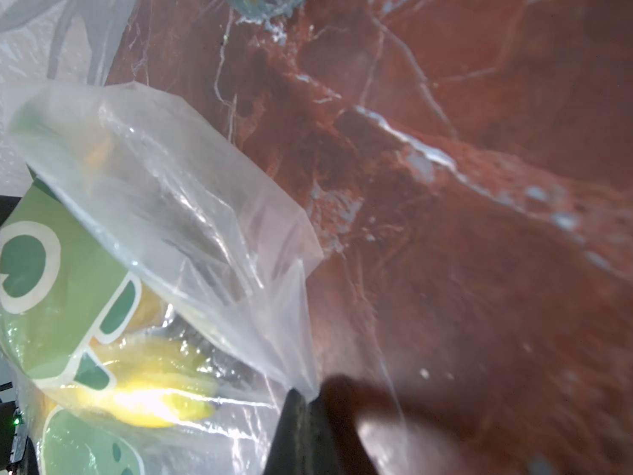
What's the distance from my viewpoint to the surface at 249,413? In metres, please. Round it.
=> Roughly 0.11 m.
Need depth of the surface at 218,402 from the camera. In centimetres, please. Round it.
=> Roughly 12 cm.
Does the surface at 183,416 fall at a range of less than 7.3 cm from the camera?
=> No.
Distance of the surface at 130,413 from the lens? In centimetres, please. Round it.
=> Roughly 12 cm.
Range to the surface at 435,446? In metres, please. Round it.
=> Roughly 0.08 m.
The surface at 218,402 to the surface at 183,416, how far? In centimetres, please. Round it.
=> Roughly 2 cm.
